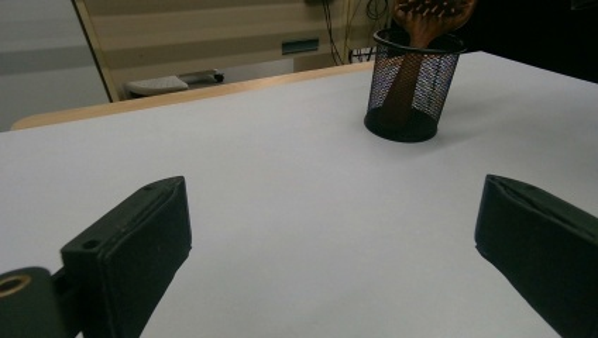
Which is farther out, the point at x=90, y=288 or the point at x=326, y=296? The point at x=326, y=296.
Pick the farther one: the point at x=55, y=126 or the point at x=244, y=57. The point at x=244, y=57.
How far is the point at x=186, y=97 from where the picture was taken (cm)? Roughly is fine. 46cm.
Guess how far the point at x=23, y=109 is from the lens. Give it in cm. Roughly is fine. 111cm.
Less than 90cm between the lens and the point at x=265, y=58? No.
